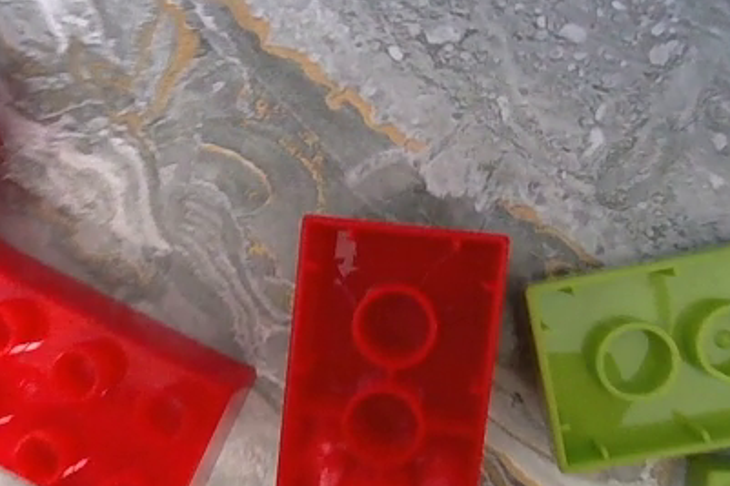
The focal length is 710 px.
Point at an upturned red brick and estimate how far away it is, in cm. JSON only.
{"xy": [383, 419], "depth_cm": 11.3}
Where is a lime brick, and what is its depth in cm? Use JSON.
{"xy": [729, 337], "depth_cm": 11.7}
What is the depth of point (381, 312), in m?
0.112
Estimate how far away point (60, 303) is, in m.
0.121
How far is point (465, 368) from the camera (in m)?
0.111
